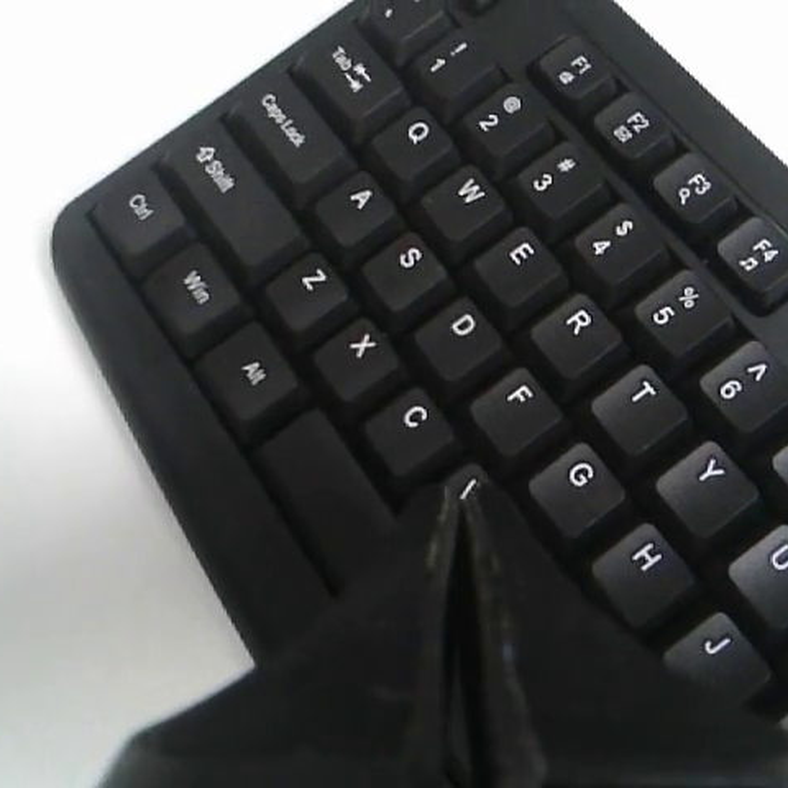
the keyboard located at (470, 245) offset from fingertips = right: 0.004 meters, up: 0.037 meters, forward: 0.068 meters
